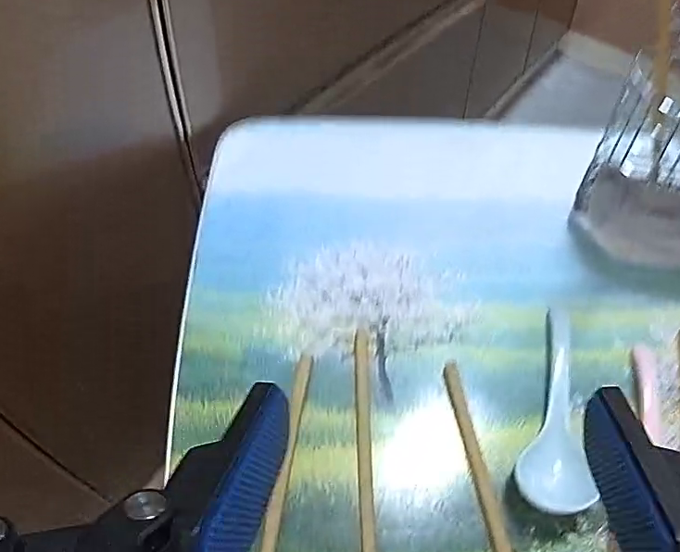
What's the distance from my viewpoint to the pink spoon at pixel (645, 391) in centimeters? Answer in a sentence.
The depth of the pink spoon at pixel (645, 391) is 31.3 cm.

For this image, is the white spoon at pixel (555, 446) less than 50 cm away from the camera? Reply YES or NO.
YES

Determine whether the point at (409, 20) or the table at pixel (240, 205) is closer to the camera. Answer in a sentence.
Comparing how far the point at (409, 20) and the table at pixel (240, 205) are from the camera, the nearer is the table at pixel (240, 205).

Judging from the image, how far is the point at (528, 548) from the white spoon at pixel (555, 446) in centimeters? Answer in a sentence.
Measured in 3D, the distance from the point at (528, 548) to the white spoon at pixel (555, 446) is 6.0 cm.

I'd like the distance from the camera to the point at (528, 548). In centimeters, please. Answer in a sentence.
The distance from the camera to the point at (528, 548) is 27.4 cm.

Estimate the camera's range to the point at (244, 529). In centimeters, please. Answer in a sentence.
From the lens, the point at (244, 529) is about 9.3 cm away.

Report the depth value at the point at (546, 337). In centimeters, please. Answer in a sentence.
The depth of the point at (546, 337) is 35.4 cm.

Estimate the camera's range to the point at (544, 382). In centimeters, please. Answer in a sentence.
As far as I can tell, the point at (544, 382) is 33.4 cm from the camera.

